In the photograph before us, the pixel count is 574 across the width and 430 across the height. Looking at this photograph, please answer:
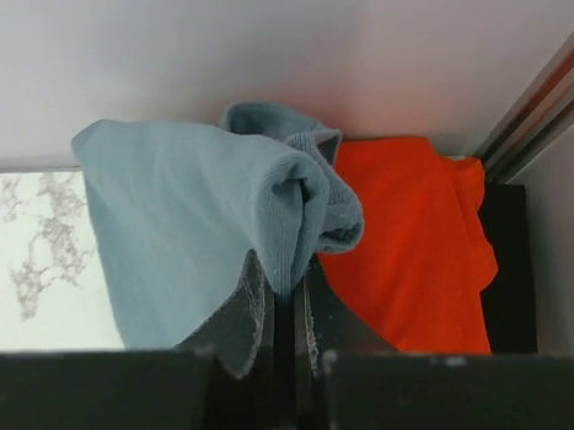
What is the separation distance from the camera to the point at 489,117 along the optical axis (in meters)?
0.38

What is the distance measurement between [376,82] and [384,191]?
9.1 cm

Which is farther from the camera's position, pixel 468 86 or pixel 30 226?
pixel 30 226

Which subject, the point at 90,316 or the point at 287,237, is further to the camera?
the point at 90,316

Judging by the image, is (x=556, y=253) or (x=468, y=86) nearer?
(x=468, y=86)

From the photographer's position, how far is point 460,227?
362mm

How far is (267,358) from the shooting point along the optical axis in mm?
74

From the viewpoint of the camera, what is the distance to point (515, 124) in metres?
0.37

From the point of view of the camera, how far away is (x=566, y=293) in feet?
1.15

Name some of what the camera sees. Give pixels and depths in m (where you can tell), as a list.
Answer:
- slate blue-grey t-shirt [178, 229]
- orange t-shirt [407, 247]: 0.360 m

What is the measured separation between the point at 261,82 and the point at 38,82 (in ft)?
0.49

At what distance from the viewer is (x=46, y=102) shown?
0.35m

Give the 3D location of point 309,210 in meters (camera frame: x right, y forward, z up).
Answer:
(0.006, 0.124, 0.001)

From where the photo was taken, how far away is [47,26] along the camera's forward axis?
263mm

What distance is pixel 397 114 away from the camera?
1.228 feet

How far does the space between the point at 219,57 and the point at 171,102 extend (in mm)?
74

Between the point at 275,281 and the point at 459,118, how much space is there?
31.9 centimetres

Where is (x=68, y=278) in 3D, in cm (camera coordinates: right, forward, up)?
(-19.6, 43.4, -5.7)
